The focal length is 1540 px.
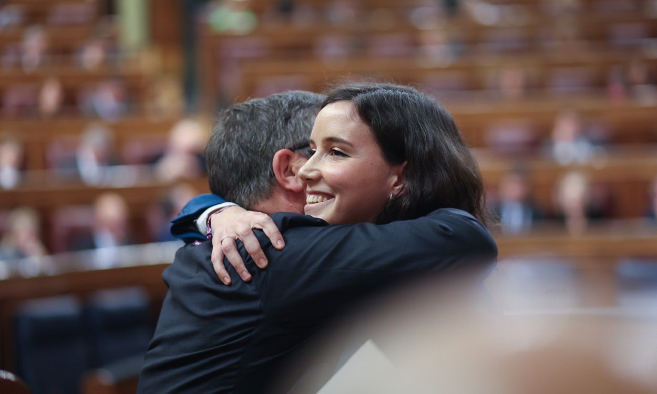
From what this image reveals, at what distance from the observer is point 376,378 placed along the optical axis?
3.36ft

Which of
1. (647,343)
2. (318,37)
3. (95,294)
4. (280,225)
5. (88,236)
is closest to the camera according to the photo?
(647,343)

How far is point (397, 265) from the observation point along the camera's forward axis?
153 centimetres

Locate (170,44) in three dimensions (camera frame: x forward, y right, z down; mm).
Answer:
(11867, -1219, -1179)

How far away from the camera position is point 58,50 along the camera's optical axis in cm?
1020

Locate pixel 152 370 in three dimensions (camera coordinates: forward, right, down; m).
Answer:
(1.70, -0.19, 0.19)

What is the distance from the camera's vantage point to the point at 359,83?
1.87m

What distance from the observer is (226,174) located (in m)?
1.92

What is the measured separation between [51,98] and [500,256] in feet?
11.8

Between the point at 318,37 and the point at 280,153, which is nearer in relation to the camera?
the point at 280,153

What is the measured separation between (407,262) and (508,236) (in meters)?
4.03

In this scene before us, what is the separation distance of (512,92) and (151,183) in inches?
102

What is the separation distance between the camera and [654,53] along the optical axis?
9000 millimetres

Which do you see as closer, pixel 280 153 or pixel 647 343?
pixel 647 343

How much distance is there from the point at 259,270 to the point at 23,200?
4701 mm

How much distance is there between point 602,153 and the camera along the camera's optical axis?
24.1ft

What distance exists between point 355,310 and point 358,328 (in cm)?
2

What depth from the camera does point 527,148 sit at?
759 cm

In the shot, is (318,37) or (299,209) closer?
(299,209)

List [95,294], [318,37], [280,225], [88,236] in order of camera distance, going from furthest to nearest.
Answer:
[318,37]
[88,236]
[95,294]
[280,225]

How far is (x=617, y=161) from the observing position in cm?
679

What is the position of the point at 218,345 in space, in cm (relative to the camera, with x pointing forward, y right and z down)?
(160, -11, 15)

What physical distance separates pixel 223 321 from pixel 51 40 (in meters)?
8.86
